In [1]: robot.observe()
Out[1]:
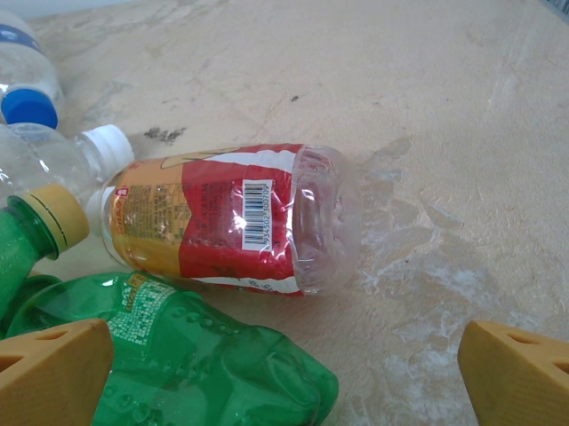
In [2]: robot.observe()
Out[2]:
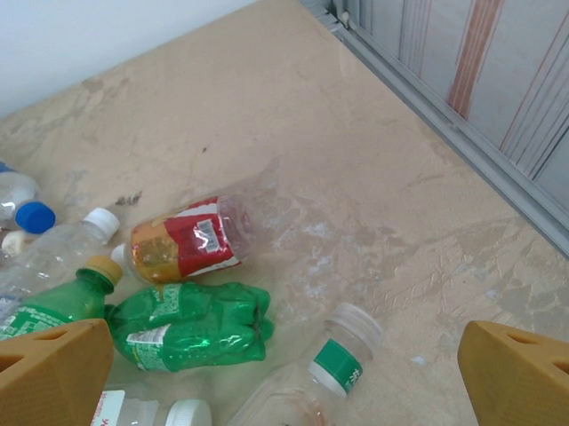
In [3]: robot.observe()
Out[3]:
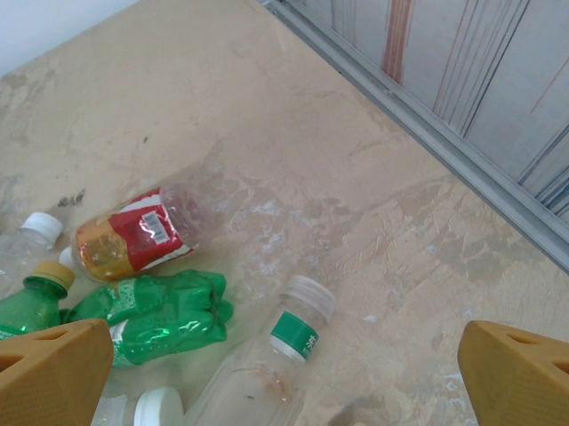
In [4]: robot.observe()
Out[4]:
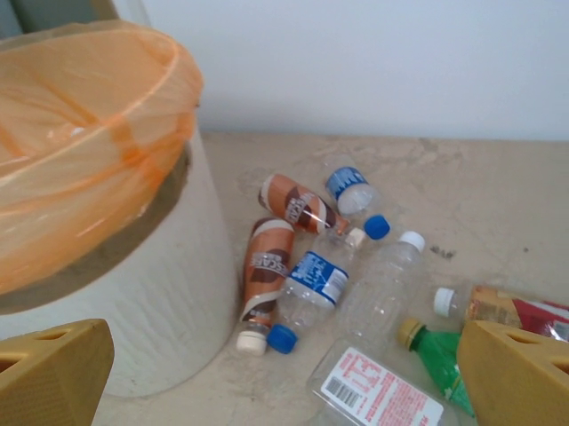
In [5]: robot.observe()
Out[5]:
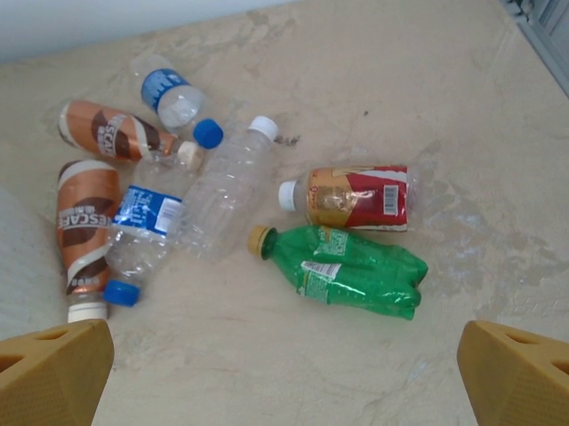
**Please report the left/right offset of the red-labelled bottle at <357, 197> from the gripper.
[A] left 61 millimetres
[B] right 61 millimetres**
B

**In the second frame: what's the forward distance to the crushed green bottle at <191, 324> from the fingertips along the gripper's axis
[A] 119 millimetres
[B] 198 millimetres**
A

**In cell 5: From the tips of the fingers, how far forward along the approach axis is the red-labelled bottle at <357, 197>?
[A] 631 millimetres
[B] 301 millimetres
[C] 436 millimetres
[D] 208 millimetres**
D

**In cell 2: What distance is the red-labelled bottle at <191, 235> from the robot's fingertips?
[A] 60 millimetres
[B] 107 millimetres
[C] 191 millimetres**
C

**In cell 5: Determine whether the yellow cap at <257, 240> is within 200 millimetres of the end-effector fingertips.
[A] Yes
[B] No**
B

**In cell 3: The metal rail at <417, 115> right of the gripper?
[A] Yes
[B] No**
A

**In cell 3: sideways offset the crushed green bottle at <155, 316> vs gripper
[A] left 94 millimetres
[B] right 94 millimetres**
A

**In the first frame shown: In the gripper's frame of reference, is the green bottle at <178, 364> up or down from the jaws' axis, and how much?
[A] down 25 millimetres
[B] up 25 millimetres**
A

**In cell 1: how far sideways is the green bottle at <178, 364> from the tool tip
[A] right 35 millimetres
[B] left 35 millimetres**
B

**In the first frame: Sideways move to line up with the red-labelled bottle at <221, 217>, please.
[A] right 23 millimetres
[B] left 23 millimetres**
B

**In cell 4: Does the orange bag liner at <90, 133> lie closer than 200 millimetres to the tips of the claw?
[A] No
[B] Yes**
B

